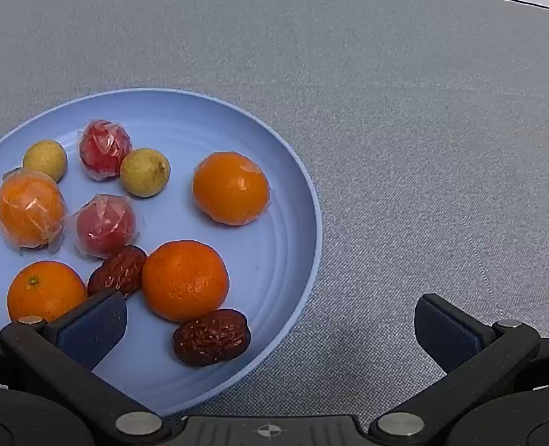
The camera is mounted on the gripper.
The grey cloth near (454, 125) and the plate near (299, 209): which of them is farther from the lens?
the grey cloth
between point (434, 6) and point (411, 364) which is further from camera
point (434, 6)
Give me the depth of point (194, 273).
184 mm
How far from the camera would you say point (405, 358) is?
196 mm
